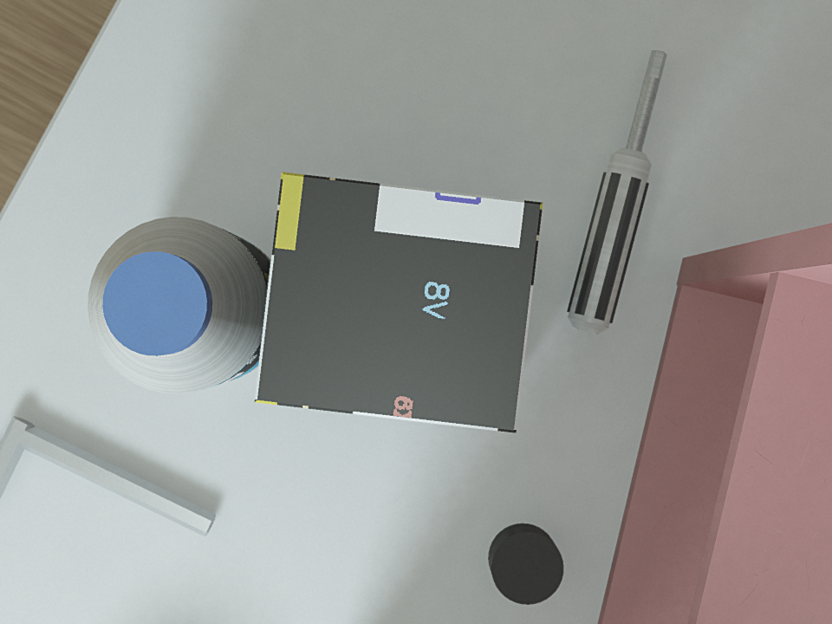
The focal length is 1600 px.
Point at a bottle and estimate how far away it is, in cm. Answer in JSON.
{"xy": [179, 305], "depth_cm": 46.0}
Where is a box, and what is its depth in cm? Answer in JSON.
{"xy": [399, 302], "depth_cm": 47.5}
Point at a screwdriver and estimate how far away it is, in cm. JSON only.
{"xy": [615, 217], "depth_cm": 57.9}
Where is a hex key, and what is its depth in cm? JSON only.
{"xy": [98, 474], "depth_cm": 58.7}
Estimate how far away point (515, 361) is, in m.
0.474
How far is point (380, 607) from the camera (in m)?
0.595
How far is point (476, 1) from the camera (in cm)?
59.6
